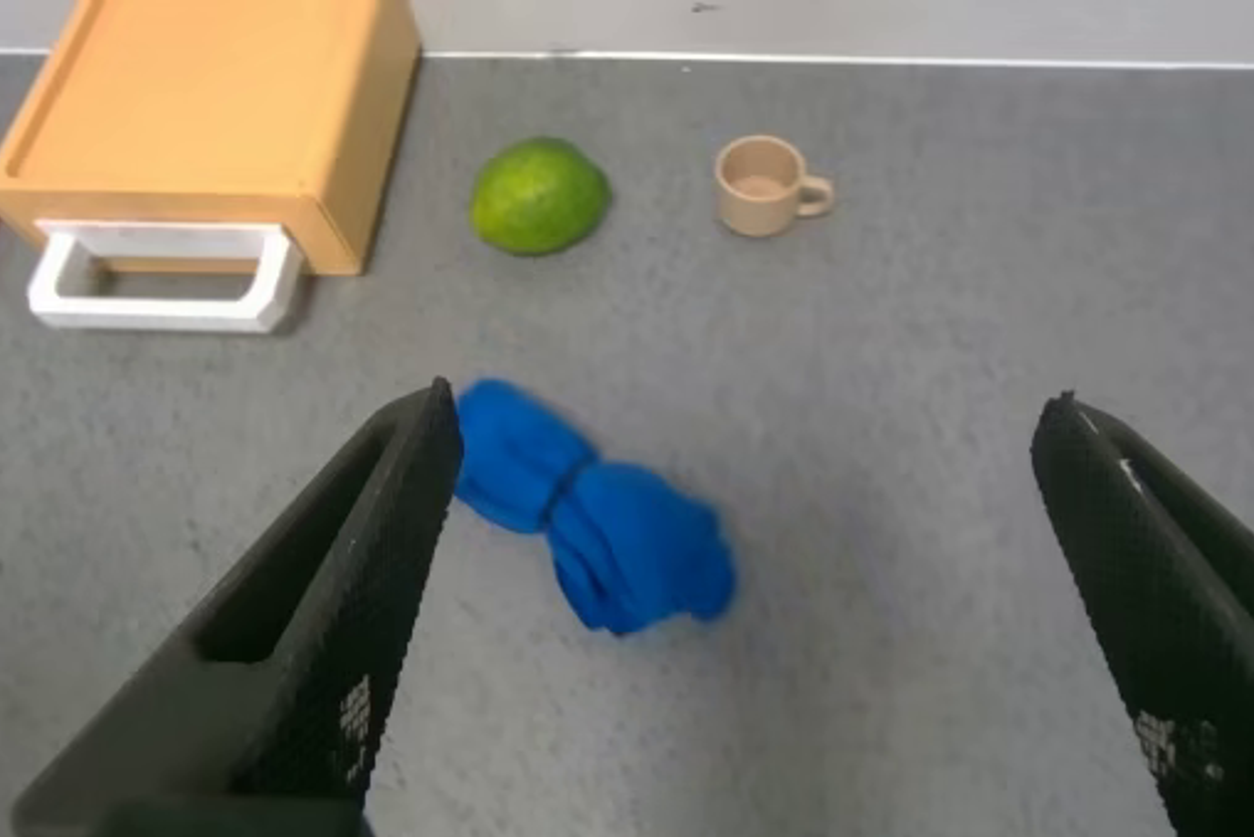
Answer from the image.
Q: How far off is the handle @ (62, 304) from whoever took this picture, in centimetres? Just the number.
A: 45
Q: Length of the handle @ (62, 304), in centimetres? Just the number.
A: 15
